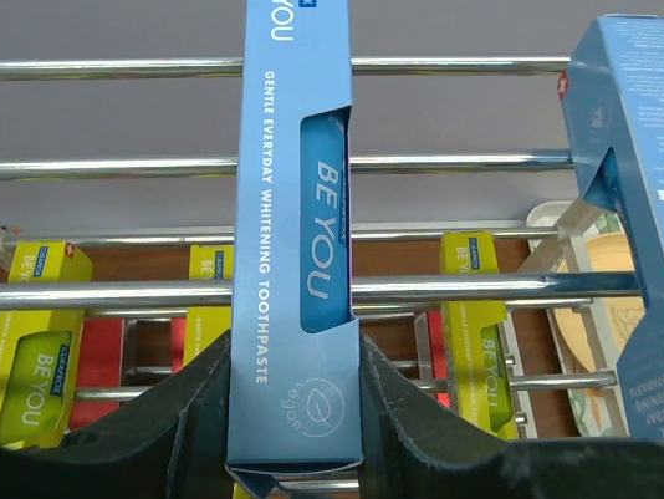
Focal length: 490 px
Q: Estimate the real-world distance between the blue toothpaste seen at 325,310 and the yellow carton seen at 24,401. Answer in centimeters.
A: Approximately 23.6 centimeters.
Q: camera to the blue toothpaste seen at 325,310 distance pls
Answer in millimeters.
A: 128 millimeters.
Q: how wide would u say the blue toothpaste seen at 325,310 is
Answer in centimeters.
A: 1.3 centimeters or so.
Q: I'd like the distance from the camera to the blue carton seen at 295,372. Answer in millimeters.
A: I'd estimate 119 millimeters.
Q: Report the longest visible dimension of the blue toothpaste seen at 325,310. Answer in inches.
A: It's 2.5 inches long.
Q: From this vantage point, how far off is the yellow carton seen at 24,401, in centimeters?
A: It's about 27.5 centimeters away.
